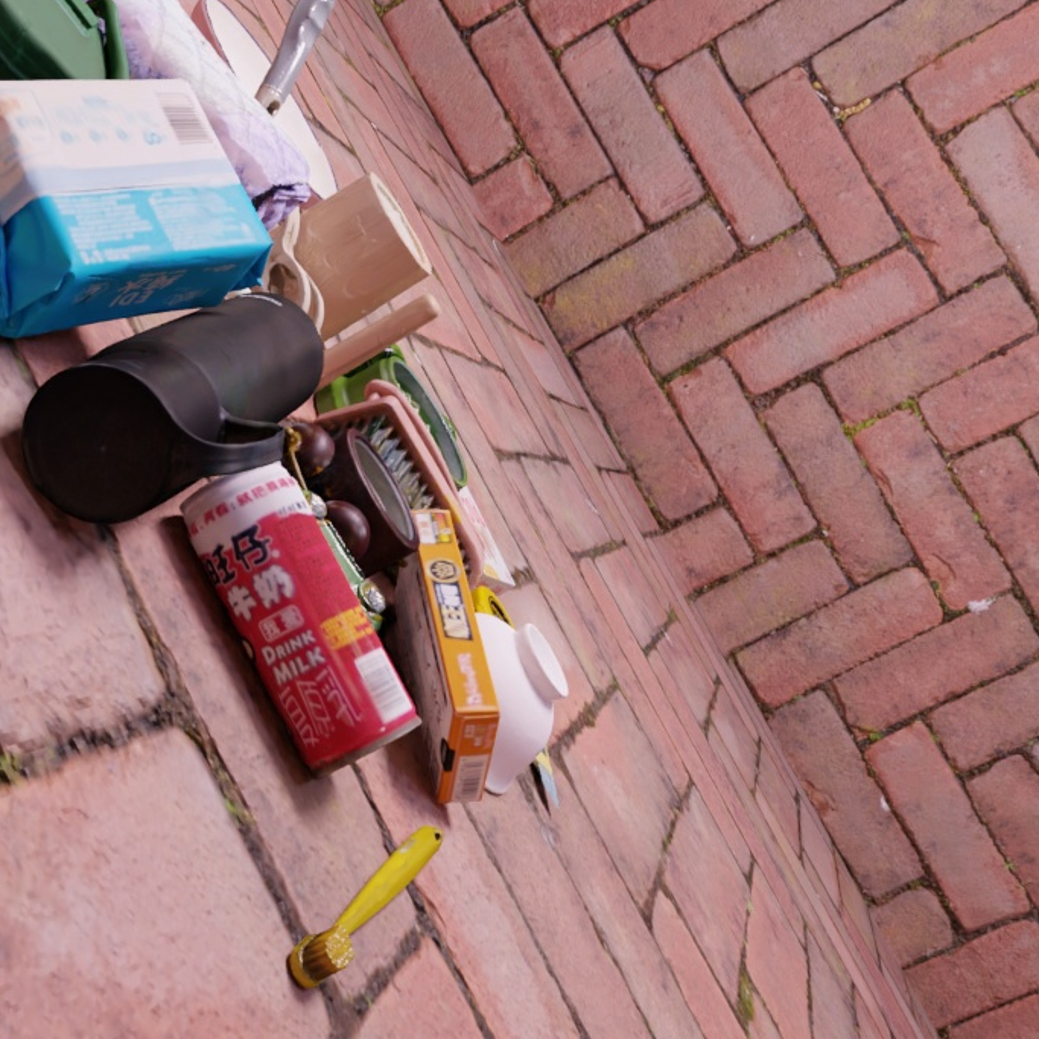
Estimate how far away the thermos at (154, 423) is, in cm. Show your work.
Edge pixels: (27, 469), (324, 351)
Actual size across the line of sight ≈ 14.0 cm
Apparent size = √((324 - 27)² + (469 - 351)²) = 320 px
Focal length ≈ 1400 px
Distance from the camera = focal length × actual size / apparent size = 1400 × 14.0 / 320 = 61.2 cm
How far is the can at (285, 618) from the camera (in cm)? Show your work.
Edge pixels: (227, 474), (371, 752)
Actual size across the line of sight ≈ 13.6 cm
Apparent size = √((371 - 227)² + (752 - 474)²) = 313 px
Distance from the camera = focal length × actual size / apparent size = 1400 × 13.6 / 313 = 60.8 cm
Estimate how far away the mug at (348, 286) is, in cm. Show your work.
Edge pixels: (309, 207), (388, 347)
Actual size across the line of sight ≈ 10.7 cm
Apparent size = √((388 - 309)² + (347 - 207)²) = 161 px
Distance from the camera = focal length × actual size / apparent size = 1400 × 10.7 / 161 = 93.0 cm
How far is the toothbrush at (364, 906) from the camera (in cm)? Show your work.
Edge pixels: (294, 982), (443, 837)
Actual size across the line of sight ≈ 8.7 cm
Apparent size = √((443 - 294)² + (982 - 837)²) = 208 px
Distance from the camera = focal length × actual size / apparent size = 1400 × 8.7 / 208 = 58.6 cm
